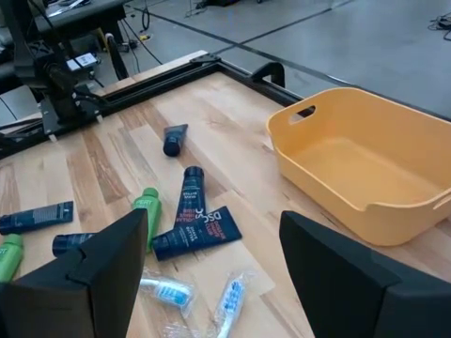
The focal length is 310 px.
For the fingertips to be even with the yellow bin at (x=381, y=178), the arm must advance 25.9 centimetres.
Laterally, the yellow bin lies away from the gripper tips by 23.6 centimetres right.
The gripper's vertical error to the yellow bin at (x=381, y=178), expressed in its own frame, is 8.9 centimetres down.
